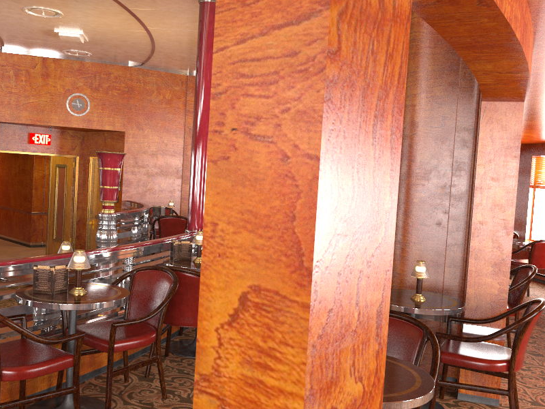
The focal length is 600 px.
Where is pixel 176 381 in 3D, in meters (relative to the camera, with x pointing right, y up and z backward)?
(-0.67, -1.23, -4.18)

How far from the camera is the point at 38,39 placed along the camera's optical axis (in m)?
8.63

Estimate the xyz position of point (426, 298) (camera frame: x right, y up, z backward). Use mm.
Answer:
(1002, -616, -3966)

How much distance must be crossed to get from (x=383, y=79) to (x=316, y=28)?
0.23 m

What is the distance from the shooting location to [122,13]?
22.6ft

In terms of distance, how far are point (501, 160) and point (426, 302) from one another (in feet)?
3.57

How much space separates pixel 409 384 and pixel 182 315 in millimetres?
2189

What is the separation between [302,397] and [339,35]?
645 millimetres

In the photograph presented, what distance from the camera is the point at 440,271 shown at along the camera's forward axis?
4.55 metres

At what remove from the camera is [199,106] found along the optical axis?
19.9 ft

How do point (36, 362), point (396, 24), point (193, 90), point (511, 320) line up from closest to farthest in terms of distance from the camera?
point (396, 24) → point (36, 362) → point (511, 320) → point (193, 90)

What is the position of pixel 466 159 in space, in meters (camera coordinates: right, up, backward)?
(1.42, 0.33, -4.47)

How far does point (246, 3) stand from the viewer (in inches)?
45.2

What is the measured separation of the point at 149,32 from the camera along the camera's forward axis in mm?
7754

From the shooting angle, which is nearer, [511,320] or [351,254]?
[351,254]

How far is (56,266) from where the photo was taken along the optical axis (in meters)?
3.43

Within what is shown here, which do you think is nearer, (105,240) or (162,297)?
(162,297)

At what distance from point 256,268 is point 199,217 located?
503 cm

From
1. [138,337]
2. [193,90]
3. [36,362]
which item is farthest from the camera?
[193,90]

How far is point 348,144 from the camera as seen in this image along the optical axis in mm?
1131

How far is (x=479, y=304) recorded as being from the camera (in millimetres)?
4153

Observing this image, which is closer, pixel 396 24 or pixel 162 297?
pixel 396 24

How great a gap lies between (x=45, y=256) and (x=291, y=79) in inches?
122
